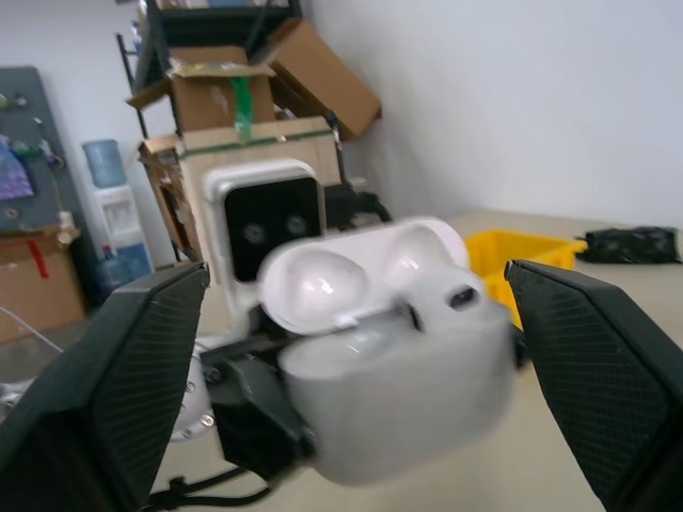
> Is the surface at (344, 477) more in the foreground than the surface at (294, 169)?
yep
> What distance is the surface at (548, 337) from the camera at (inches)? A rough figure will do. Say it as you would aloud.
three inches
> What distance is the surface at (180, 367) from the camera at (inches)? A rough figure will do. Say it as you would aloud.
three inches
> Is the surface at (407, 239) nearer to the camera than the surface at (217, 84), or the other way round?
the surface at (407, 239)
> In this photo, does the surface at (264, 230) lie less than 10 inches from the point the shot was taken from?
yep
